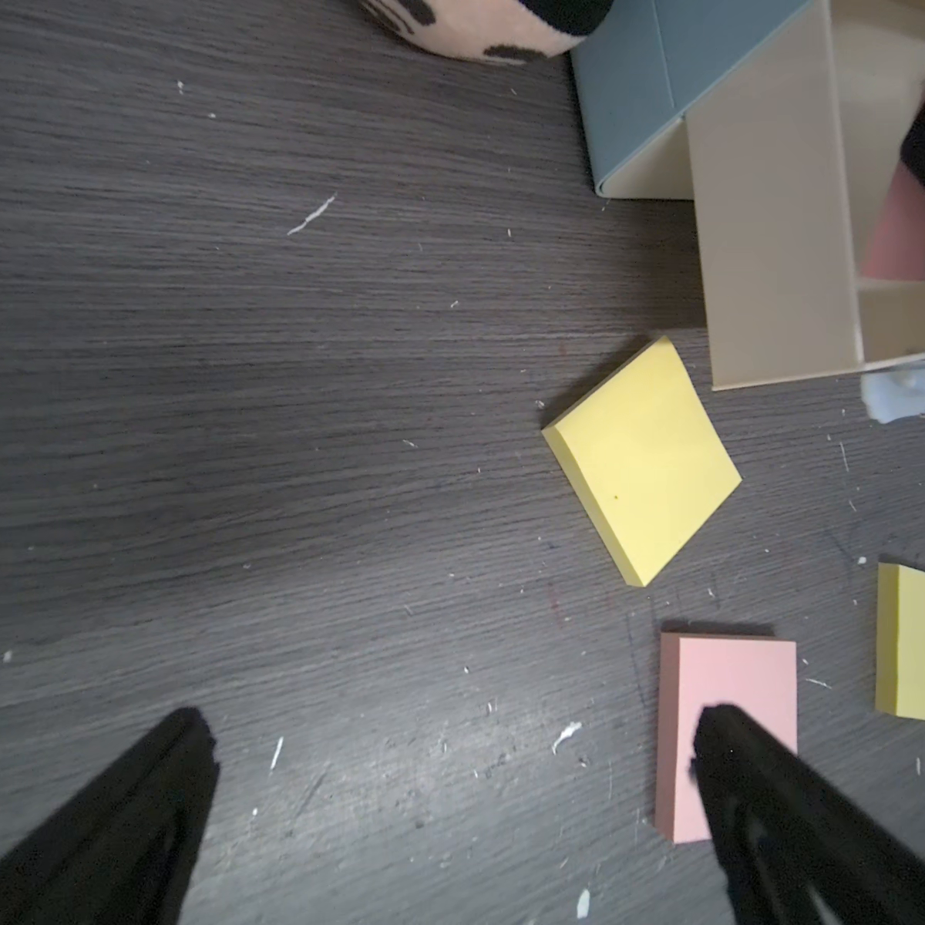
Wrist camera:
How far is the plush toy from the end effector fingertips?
Something like 7.9 inches.

